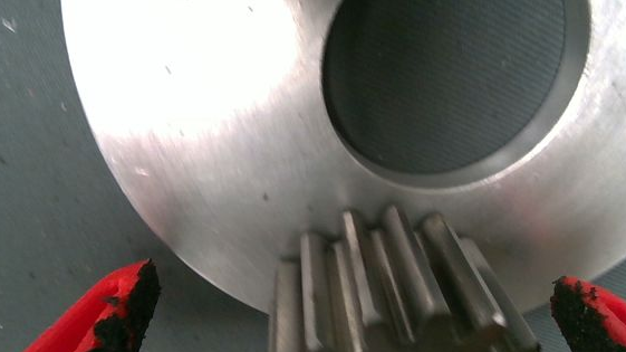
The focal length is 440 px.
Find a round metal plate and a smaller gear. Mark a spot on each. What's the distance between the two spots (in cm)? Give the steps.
Round metal plate: at (221, 144), depth ≈ 8.5 cm
Smaller gear: at (402, 344), depth ≈ 7.2 cm
Gap in the image plane ≈ 4.7 cm
Depth gap = 8.5 - 7.2 = 1.3 cm
Distance = sqrt(gap in the image plane^2 + depth gap^2) = sqrt(4.7^2 + 1.3^2) = 4.9 cm
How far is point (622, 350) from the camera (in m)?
0.076
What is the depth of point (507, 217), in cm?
10.0
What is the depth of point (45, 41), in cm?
8.0
